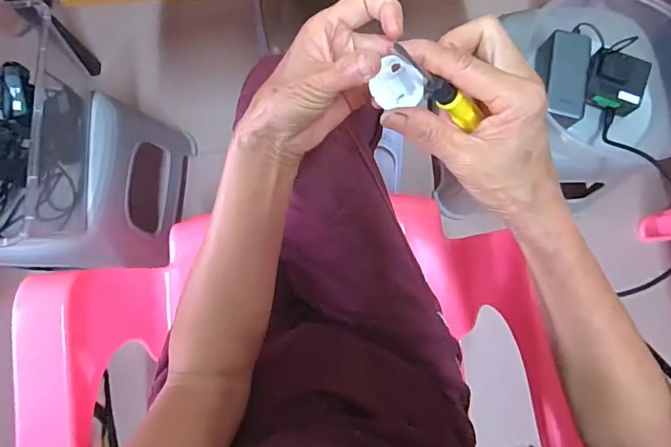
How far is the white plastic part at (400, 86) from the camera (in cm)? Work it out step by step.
Endpoints: (395, 53), (395, 109)
Real size ≈ 3.3 cm
Size in the image = 109 − 53 = 56 px
Focal length ≈ 450 px
Distance = focal length × real size / size in the image = 450 × 3.3 / 56 = 26.5 cm
